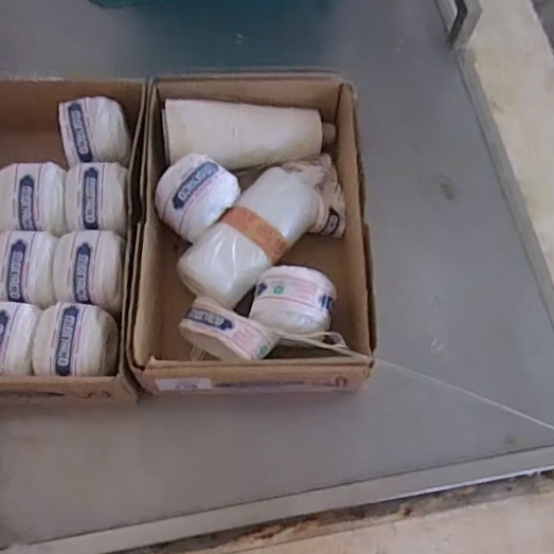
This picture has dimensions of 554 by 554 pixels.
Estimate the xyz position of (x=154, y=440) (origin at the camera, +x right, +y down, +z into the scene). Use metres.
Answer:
(-0.108, 0.144, 0.537)

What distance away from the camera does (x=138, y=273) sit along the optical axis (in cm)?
53.7

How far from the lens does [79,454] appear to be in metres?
0.523

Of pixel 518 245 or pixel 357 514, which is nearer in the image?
pixel 357 514

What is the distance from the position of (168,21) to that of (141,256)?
338 millimetres

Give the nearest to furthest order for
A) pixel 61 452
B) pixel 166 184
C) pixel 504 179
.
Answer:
pixel 61 452, pixel 166 184, pixel 504 179

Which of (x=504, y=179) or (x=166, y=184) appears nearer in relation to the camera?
(x=166, y=184)

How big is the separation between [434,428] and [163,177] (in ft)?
1.102

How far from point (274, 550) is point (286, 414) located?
117mm

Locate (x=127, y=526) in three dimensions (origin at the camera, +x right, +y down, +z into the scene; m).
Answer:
(-0.128, 0.214, 0.517)

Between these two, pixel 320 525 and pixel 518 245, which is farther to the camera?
pixel 518 245

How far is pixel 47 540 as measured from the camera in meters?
0.502

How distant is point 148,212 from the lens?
1.843 ft

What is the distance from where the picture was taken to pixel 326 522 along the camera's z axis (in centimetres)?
53.1

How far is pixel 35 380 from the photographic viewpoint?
1.638 ft

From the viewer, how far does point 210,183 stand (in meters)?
0.570

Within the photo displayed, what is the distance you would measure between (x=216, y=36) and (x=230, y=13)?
4.4 centimetres

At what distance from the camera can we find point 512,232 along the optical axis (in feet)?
2.067

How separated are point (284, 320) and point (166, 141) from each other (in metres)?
0.210

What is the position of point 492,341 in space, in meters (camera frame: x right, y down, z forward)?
(0.203, 0.061, 0.583)

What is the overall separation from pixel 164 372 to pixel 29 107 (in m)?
0.299

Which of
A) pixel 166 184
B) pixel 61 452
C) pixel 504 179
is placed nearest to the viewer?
pixel 61 452

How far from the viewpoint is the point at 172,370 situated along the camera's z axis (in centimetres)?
49.1
